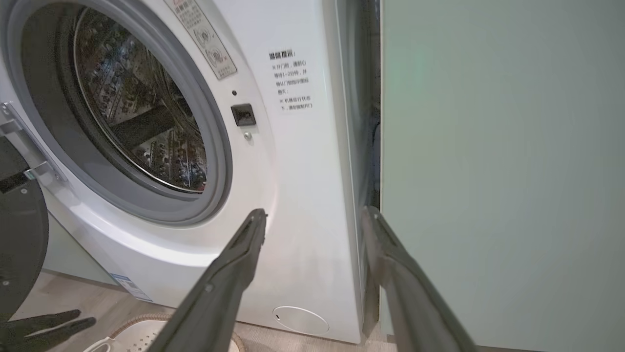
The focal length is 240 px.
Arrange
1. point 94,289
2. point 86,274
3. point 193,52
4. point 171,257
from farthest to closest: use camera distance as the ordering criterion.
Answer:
point 94,289 → point 86,274 → point 171,257 → point 193,52

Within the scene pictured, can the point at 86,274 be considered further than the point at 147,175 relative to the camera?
Yes

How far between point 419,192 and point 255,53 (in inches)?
7.78

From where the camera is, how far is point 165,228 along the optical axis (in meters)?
0.417

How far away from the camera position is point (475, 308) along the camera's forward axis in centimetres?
32.2

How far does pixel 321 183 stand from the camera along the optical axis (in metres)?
0.251

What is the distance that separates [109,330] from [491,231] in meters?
0.872

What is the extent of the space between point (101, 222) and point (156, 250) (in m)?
0.120

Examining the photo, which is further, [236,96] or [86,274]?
[86,274]

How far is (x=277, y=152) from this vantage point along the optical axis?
0.792 ft

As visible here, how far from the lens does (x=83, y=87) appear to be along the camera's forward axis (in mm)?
380

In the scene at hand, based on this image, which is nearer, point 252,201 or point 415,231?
point 415,231

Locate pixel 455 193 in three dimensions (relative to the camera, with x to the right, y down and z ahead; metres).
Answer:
(0.139, 0.015, 0.228)

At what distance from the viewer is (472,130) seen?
0.192 meters

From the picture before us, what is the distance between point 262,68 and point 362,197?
0.593ft

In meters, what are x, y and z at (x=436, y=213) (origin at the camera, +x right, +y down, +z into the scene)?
(0.130, 0.038, 0.247)

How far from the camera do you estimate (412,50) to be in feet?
0.558

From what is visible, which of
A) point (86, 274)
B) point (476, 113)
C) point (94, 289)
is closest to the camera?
point (476, 113)

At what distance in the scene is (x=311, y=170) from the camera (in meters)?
0.245

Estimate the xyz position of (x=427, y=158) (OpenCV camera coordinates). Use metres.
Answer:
(0.105, -0.017, 0.215)

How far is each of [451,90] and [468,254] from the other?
0.633 feet

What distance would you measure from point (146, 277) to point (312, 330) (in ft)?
1.241

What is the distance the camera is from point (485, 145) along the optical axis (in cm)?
19.6
